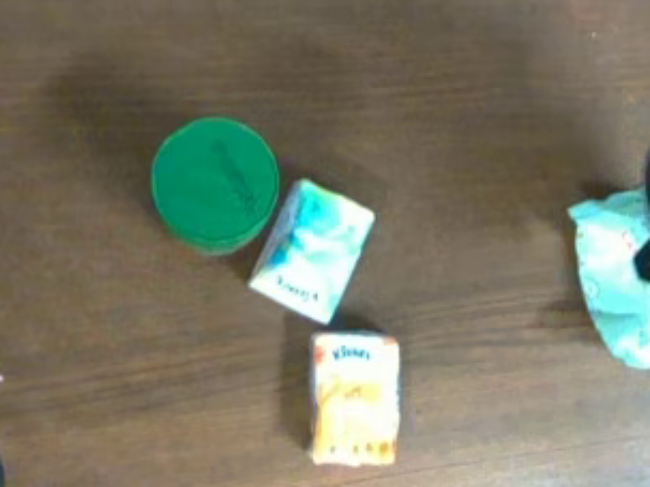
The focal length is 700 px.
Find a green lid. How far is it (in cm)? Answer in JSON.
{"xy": [215, 176], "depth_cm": 36.3}
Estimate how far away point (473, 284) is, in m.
0.469
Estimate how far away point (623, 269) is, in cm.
45.1
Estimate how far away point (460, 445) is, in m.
0.450
